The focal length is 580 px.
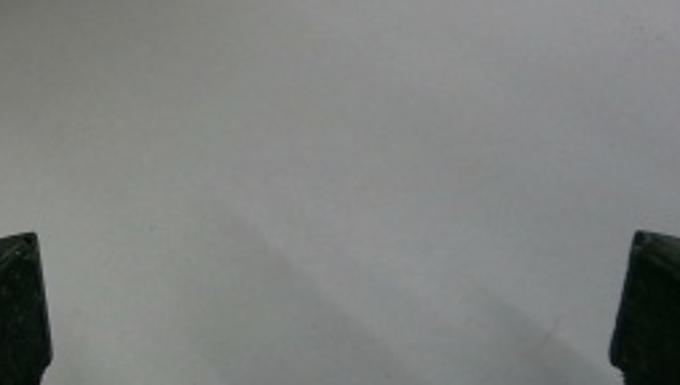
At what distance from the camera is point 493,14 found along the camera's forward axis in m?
0.171

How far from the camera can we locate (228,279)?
0.134 metres

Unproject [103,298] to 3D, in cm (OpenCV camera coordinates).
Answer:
(-5.7, 2.5, 13.3)

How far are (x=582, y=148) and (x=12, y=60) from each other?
169 mm

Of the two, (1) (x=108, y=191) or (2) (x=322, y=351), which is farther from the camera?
(1) (x=108, y=191)

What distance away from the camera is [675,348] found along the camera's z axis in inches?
3.20

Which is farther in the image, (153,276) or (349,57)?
(349,57)

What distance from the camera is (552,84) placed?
157 millimetres

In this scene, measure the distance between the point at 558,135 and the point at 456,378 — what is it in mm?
66

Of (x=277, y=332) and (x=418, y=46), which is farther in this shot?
(x=418, y=46)

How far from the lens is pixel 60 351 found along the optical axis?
127 mm

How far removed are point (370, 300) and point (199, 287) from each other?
4.0cm

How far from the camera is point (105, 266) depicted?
0.138 m

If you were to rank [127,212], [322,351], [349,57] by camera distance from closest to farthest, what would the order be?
[322,351] → [127,212] → [349,57]

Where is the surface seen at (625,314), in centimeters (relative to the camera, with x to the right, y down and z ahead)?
(4.1, 1.8, 8.9)

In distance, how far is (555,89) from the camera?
15.6 centimetres

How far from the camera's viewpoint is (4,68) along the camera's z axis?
0.176 meters

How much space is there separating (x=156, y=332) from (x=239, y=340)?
2.0 cm

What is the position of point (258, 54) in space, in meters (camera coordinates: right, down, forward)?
(-0.024, -0.040, 0.170)

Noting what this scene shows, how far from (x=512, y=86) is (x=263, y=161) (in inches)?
2.66

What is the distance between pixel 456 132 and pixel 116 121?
0.306ft

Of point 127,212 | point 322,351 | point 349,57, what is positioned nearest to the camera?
point 322,351

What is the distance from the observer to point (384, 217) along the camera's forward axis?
140 millimetres
